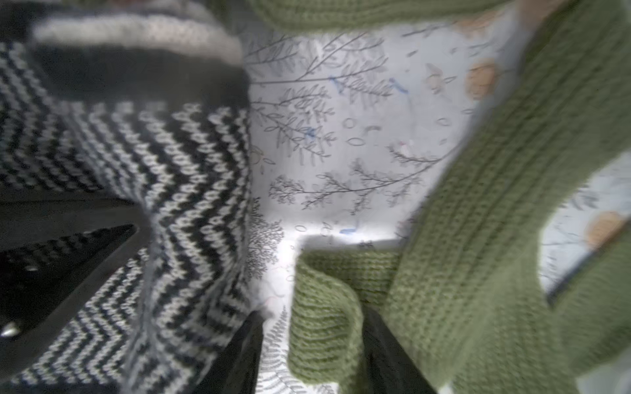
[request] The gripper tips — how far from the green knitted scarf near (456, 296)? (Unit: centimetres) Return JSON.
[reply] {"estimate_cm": 9.4}
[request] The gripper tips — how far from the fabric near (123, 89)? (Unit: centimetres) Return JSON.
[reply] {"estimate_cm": 10.5}
